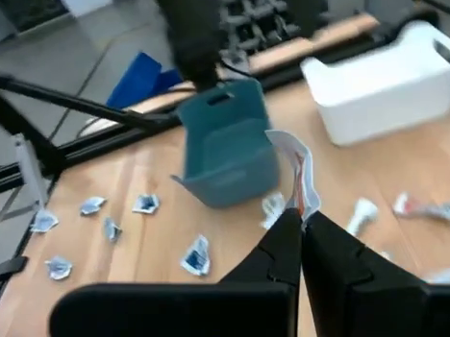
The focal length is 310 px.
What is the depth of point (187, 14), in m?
0.49
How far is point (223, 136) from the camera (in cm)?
55.7
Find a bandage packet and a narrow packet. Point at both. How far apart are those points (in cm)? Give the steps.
Bandage packet: at (408, 207), depth: about 34.7 cm
Narrow packet: at (194, 261), depth: about 38.3 cm
Gap in the image plane: about 25.8 cm
Depth gap = 38.3 - 34.7 = 3.6 cm
Total distance = sqrt(gap in the image plane^2 + depth gap^2) = sqrt(25.8^2 + 3.6^2) = 26.0 cm
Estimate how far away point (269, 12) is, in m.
2.12
